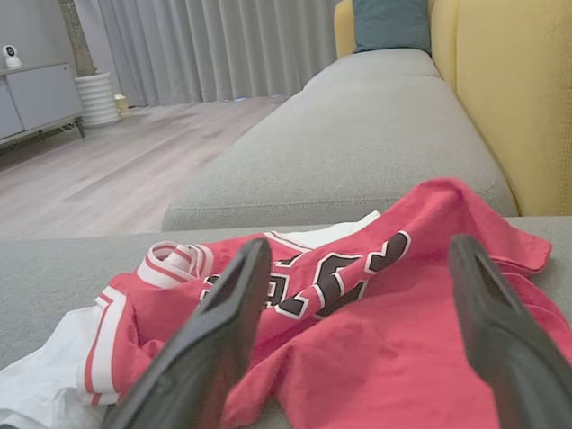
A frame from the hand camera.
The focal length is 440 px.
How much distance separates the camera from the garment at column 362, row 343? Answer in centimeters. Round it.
26
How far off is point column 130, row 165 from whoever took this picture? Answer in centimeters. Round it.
235
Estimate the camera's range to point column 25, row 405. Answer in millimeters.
286
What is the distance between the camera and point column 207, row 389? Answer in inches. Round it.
3
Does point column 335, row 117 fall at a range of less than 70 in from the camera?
yes
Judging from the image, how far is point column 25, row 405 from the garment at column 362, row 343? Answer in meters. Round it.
0.20
